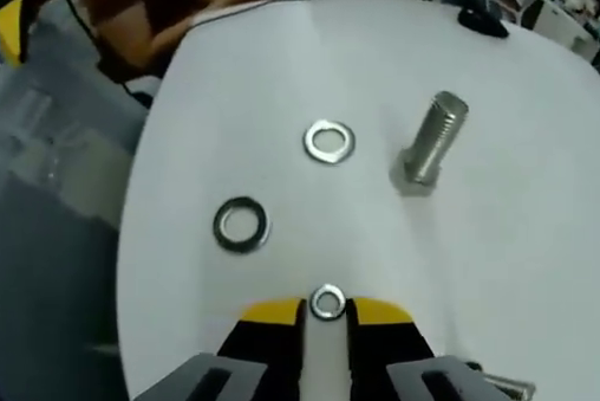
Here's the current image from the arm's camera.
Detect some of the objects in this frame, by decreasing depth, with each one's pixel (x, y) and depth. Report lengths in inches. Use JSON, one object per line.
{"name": "black computer mouse", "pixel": [478, 21], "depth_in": 10.6}
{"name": "silver metal washer", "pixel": [334, 157], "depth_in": 6.5}
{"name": "black metal ring", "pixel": [262, 231], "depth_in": 5.6}
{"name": "silver metal bolt", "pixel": [415, 172], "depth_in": 5.5}
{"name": "silver metal washer", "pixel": [327, 289], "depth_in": 5.0}

